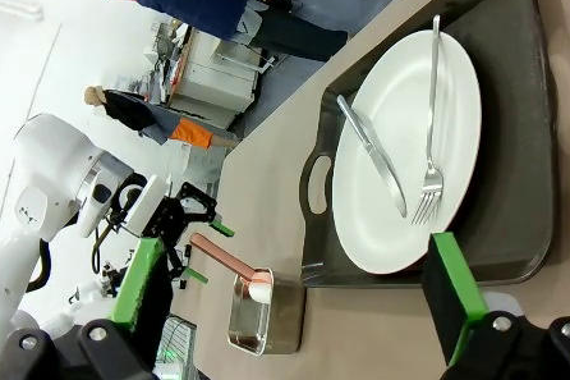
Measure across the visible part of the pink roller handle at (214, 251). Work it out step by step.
True size ≈ 10.5 cm
Edges: (192, 236), (252, 276)
Apparent size = √((252 - 192)² + (276 - 236)²) = 72 px
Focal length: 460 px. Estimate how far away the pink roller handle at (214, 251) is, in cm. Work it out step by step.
Distance = focal length · true size / apparent size = 460 · 10.5 / 72 = 67.1 cm
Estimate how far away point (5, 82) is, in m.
4.489
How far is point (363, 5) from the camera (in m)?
2.604
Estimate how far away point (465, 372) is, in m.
0.082
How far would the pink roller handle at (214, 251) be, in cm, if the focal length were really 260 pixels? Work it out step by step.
Distance = focal length · true size / apparent size = 260 · 10.5 / 72 = 37.9 cm
